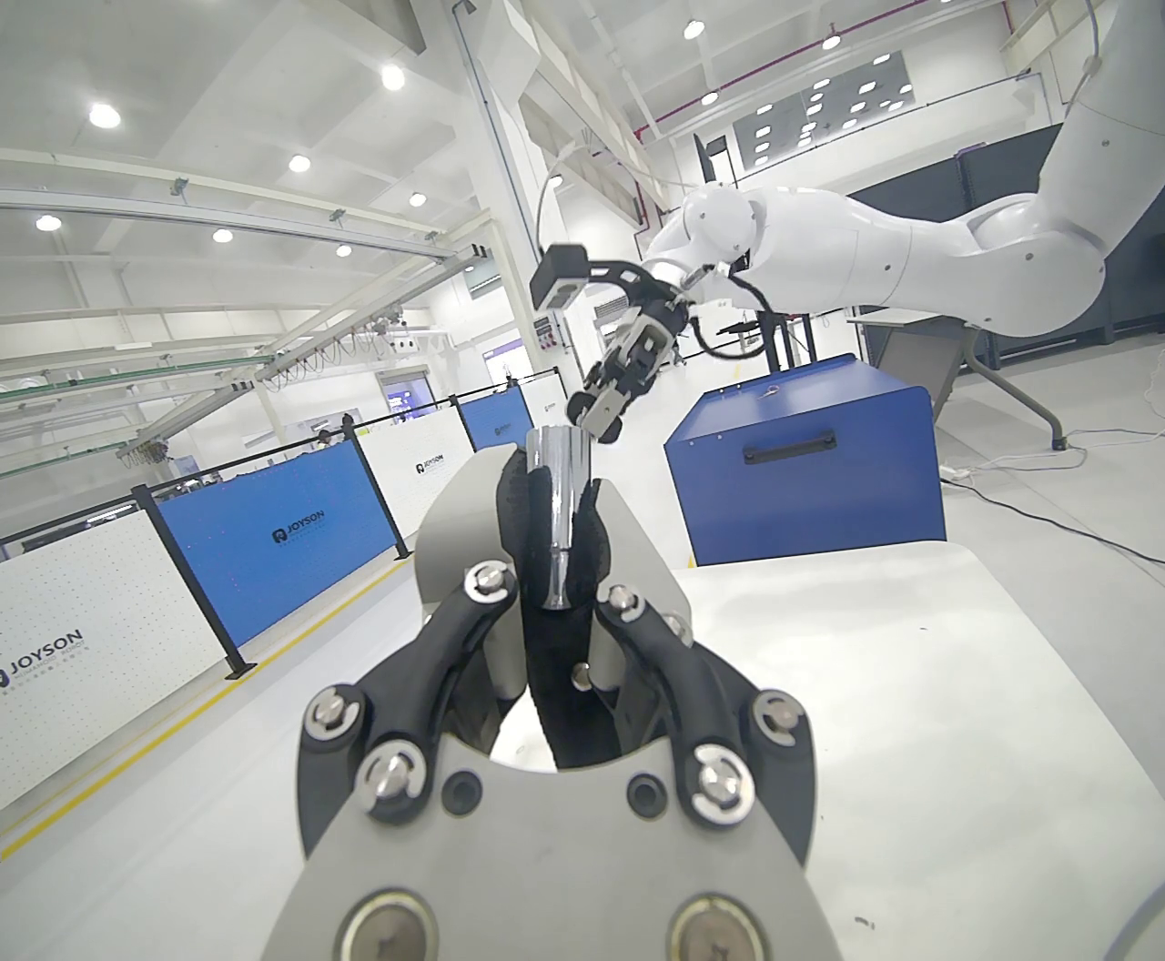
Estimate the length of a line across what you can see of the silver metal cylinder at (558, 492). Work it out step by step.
Physical size ≈ 5.0 cm
Edge pixels: (558, 426), (558, 609)
Size in pixels = 609 − 426 = 183 px
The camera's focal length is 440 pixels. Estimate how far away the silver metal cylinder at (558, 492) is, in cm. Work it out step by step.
Depth = focal length × physical size ÷ size in pixels = 440 × 5.0 ÷ 183 = 12.0 cm
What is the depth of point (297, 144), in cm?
428.9
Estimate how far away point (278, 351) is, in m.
5.993
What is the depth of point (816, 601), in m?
0.577
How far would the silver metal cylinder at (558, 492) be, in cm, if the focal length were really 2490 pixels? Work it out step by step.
Depth = focal length × physical size ÷ size in pixels = 2490 × 5.0 ÷ 183 = 68.0 cm
